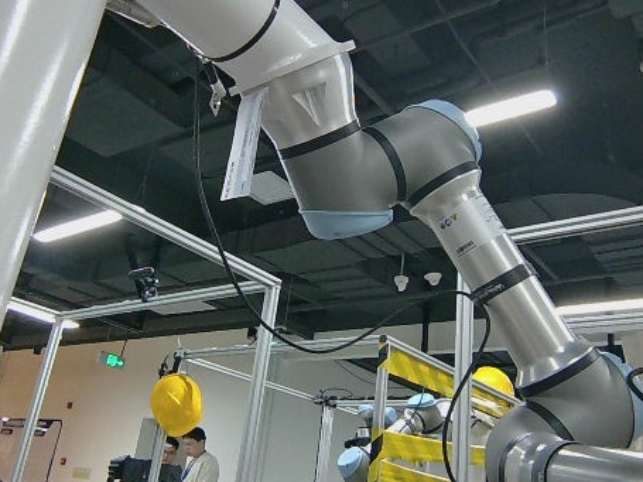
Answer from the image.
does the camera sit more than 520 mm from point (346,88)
yep
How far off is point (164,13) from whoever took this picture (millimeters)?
693 mm
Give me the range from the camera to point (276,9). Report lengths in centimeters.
74.2 cm
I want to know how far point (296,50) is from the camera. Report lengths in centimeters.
76.9 cm
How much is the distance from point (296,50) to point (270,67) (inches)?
1.4 in
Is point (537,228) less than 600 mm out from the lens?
nope
